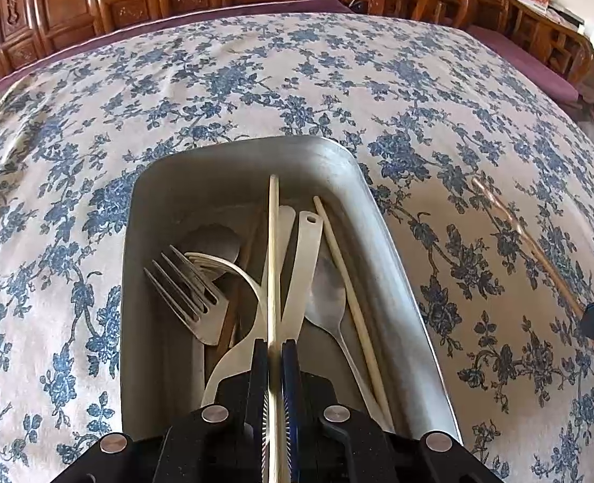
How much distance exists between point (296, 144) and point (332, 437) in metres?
0.16

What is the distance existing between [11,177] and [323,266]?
1.094 feet

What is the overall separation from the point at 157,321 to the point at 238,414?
0.10 metres

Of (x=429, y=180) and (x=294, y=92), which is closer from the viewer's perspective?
(x=429, y=180)

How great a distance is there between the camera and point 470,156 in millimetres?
280

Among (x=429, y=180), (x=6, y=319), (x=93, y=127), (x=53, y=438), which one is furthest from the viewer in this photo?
(x=93, y=127)

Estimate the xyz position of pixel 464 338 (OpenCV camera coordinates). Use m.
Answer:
(0.103, 0.056, 0.175)

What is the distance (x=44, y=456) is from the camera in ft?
0.37

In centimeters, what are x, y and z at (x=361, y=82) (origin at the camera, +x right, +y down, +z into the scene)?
(7.7, -18.4, 34.5)

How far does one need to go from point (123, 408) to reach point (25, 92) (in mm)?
587

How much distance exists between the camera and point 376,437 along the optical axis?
63mm

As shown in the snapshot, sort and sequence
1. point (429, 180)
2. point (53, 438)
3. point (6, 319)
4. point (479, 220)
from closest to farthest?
point (53, 438)
point (6, 319)
point (479, 220)
point (429, 180)

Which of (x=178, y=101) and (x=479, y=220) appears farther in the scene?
(x=178, y=101)

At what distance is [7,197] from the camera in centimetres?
23.3

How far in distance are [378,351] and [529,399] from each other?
0.11m

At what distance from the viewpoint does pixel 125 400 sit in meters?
0.10

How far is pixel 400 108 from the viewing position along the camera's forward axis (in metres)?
0.32

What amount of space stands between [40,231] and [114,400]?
162mm

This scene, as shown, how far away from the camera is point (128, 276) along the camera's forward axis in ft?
0.43

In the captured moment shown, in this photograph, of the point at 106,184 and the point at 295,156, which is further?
the point at 106,184

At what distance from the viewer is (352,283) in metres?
0.19

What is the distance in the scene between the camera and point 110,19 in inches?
33.76

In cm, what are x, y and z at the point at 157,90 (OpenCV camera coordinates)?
(-15.9, -18.0, 33.1)
